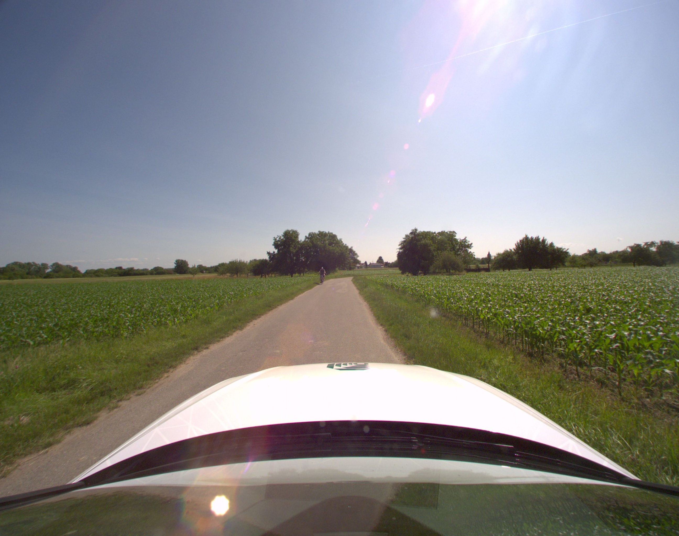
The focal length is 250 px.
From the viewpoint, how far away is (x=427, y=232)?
56.7 metres

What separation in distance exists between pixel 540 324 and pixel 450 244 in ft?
217

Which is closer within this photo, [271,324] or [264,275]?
[271,324]

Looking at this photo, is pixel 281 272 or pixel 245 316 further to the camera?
pixel 281 272

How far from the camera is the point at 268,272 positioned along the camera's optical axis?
7046 cm

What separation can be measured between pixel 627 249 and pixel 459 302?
91970 mm

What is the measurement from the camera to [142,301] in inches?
681

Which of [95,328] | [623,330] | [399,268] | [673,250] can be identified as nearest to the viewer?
[623,330]

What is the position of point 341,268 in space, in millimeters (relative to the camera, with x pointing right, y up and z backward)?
(-717, -675, -75631)

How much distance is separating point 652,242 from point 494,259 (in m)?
40.1

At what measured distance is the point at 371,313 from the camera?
870cm

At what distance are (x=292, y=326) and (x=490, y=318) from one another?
535 cm

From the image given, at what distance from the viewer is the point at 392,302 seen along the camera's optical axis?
8.89 m

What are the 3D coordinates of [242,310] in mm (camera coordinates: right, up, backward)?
(-3360, -1435, -8421)

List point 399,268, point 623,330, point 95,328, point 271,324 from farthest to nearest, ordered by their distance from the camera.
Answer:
point 399,268 > point 95,328 > point 271,324 > point 623,330

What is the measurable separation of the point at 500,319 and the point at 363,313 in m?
4.02

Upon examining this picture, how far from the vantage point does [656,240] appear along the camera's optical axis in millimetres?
67128

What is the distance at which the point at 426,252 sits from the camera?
53072 mm

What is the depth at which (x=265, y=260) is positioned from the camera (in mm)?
67163

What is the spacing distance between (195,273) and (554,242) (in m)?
97.3

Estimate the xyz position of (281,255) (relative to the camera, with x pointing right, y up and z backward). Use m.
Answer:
(-16.76, 2.91, -68.09)

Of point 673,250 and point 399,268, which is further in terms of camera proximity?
point 673,250

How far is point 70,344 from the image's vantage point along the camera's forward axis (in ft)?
25.4
